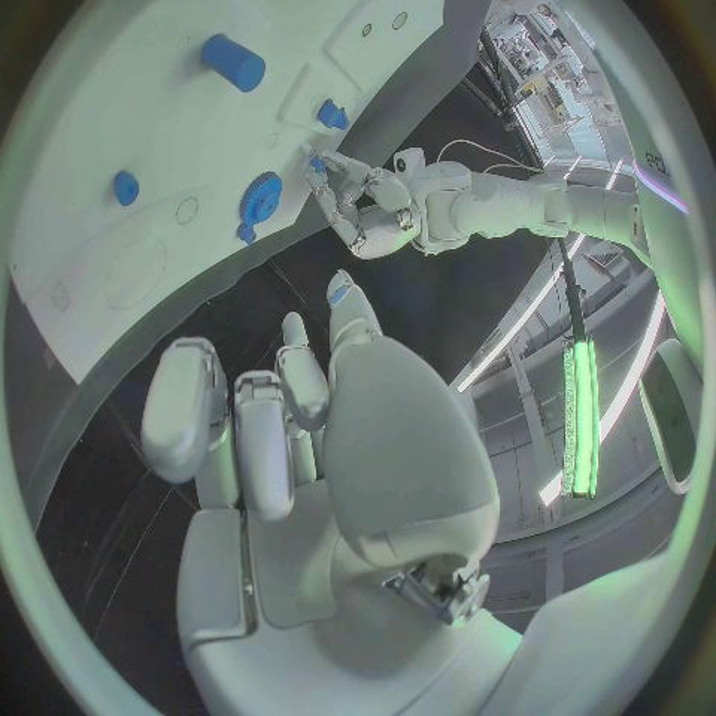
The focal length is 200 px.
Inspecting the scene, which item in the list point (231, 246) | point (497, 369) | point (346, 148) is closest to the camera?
point (231, 246)

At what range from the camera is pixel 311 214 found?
433 mm

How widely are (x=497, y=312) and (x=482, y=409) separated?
229.9 cm

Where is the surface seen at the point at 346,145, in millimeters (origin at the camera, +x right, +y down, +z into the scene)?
(-8, -309, 292)

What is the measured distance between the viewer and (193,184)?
0.374 ft

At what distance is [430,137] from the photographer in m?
0.49

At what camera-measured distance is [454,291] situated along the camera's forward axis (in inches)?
35.71

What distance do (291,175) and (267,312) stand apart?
73.5cm

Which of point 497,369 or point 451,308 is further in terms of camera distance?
point 497,369

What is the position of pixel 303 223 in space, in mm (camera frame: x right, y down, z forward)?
(-114, -256, 436)

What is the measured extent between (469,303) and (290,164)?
0.99m

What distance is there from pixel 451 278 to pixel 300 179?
0.83 metres

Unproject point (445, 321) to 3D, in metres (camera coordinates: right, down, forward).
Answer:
(0.489, -0.148, 0.980)

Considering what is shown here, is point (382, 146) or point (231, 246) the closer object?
point (231, 246)

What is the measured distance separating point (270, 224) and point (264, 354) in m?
0.65

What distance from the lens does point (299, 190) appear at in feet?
0.96

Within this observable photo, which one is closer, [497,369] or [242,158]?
[242,158]

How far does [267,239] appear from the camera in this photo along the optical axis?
0.34m

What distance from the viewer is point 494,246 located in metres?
0.78

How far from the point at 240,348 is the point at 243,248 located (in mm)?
620

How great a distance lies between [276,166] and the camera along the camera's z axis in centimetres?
19.4

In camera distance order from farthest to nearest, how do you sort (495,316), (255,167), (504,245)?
(495,316) > (504,245) > (255,167)

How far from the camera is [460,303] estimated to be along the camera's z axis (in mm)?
932
